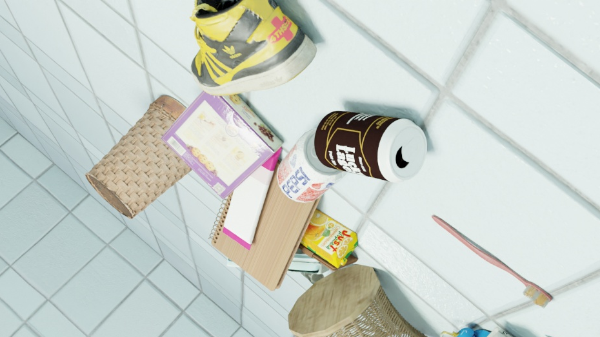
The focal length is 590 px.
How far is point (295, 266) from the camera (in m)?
1.122
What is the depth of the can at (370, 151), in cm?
69.2
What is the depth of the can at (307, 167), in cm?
82.9
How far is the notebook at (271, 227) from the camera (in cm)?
103.4
